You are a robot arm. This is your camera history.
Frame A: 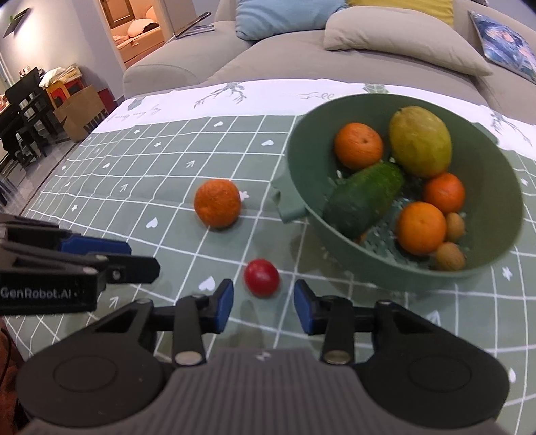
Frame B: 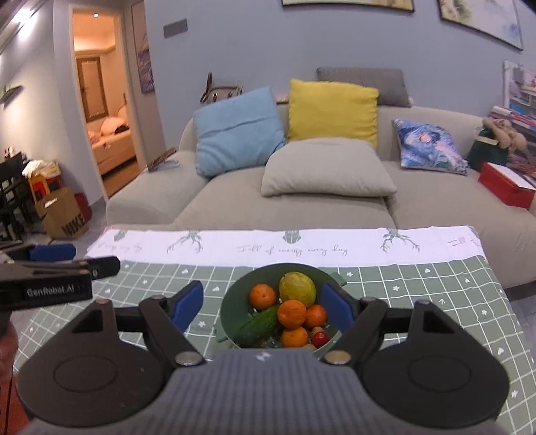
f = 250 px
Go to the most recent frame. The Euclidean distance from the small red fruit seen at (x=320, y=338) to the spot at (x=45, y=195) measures 97.5 inches.
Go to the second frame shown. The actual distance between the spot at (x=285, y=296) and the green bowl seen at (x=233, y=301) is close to 3.5 inches.
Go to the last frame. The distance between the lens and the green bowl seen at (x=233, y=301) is 16.1 inches.
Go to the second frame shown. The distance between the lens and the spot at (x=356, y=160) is 33.6 inches.
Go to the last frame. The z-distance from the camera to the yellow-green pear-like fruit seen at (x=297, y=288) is 15.7 inches.
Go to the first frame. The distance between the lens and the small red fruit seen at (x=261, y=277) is 7.3 inches.
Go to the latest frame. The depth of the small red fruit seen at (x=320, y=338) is 13.8 inches.
